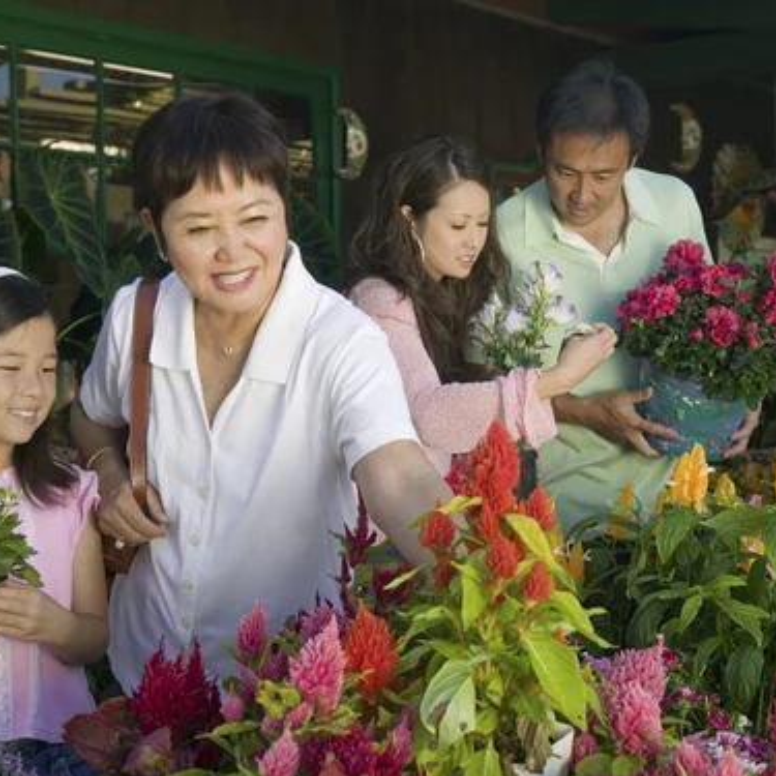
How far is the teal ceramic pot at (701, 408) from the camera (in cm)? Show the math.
Opposite edges: (643, 367), (750, 411)
Physical size ≈ 26.9 cm
Size in pixels = √((750 − 643)² + (411 − 367)²) = 116 px
Focal length ≈ 1510 px
Depth = focal length × physical size ÷ size in pixels = 1510 × 26.9 ÷ 116 = 350.2 cm
